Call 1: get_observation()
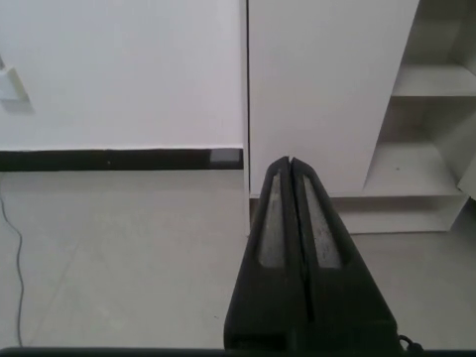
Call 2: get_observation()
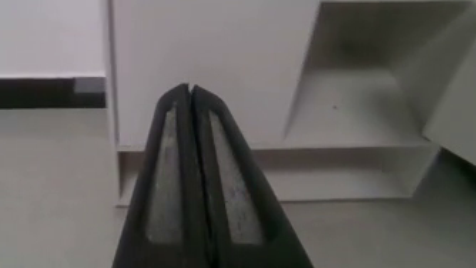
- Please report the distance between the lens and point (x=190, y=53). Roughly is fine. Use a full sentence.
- The range from the camera to point (x=190, y=53) is 54 cm.
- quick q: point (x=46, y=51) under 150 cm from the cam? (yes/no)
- Yes
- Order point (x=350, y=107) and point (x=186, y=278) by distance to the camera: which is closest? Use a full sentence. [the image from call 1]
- In the depth comparison of point (x=350, y=107) and point (x=186, y=278), the closer one is point (x=350, y=107).
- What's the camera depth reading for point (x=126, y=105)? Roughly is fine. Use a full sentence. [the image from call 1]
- Point (x=126, y=105) lies at roughly 80 cm from the camera.
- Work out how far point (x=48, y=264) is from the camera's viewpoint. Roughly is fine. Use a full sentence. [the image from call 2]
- Point (x=48, y=264) appears at a camera distance of 64 cm.
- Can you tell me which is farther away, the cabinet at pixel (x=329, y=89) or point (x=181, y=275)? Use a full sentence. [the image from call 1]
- Comparing the cabinet at pixel (x=329, y=89) with point (x=181, y=275), the object at greater depth is point (x=181, y=275).
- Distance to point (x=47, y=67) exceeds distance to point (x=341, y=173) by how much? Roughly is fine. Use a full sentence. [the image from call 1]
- Point (x=47, y=67) is farther from the camera than point (x=341, y=173) by 13 cm.
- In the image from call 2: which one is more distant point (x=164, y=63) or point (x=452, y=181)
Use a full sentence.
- Comparing how far point (x=164, y=63) and point (x=452, y=181) are from the camera, the farther is point (x=452, y=181).
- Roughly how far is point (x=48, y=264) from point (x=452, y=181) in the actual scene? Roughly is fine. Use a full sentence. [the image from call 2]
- The estimated distance from point (x=452, y=181) to point (x=48, y=264) is 70 cm.
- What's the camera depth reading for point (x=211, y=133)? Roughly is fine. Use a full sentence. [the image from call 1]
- Point (x=211, y=133) is at a depth of 85 cm.
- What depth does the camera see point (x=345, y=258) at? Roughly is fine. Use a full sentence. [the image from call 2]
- From the lens, point (x=345, y=258) is about 75 cm away.
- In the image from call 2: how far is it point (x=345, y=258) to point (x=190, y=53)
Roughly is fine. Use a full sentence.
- The Euclidean distance from point (x=345, y=258) to point (x=190, y=53) measures 41 cm.
